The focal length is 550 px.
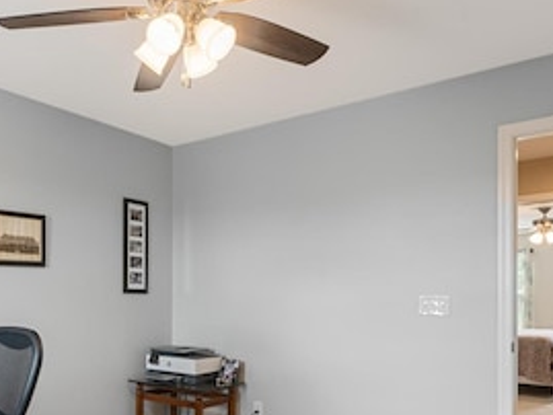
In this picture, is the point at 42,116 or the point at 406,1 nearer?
the point at 406,1

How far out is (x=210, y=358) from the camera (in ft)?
12.8

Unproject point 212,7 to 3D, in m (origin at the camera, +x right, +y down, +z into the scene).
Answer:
(-0.24, -0.67, 2.00)

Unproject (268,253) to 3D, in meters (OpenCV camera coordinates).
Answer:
(-0.09, 0.35, 4.11)

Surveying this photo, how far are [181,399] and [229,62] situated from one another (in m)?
2.20

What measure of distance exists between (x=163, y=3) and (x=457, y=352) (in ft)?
8.35

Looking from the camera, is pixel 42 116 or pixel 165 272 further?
pixel 165 272

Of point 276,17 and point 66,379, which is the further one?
point 66,379

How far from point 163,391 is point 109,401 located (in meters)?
0.40

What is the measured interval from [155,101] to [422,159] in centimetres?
167

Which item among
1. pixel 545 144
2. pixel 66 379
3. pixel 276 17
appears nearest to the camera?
pixel 276 17

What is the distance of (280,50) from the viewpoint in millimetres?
2280

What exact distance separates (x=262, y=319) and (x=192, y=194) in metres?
1.19

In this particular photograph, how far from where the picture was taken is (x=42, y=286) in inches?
130

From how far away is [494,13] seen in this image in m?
2.89

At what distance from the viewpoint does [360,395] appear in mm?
3642

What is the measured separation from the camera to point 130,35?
2.71 metres

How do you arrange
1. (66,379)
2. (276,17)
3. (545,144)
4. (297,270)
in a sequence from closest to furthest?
(276,17), (66,379), (297,270), (545,144)

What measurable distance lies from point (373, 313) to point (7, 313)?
7.56 ft

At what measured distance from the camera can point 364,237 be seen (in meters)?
3.79

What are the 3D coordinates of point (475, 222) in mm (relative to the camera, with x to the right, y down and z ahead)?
(1048, 122, 3458)

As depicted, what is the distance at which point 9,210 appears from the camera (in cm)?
314

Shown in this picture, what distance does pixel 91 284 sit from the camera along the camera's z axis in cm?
368
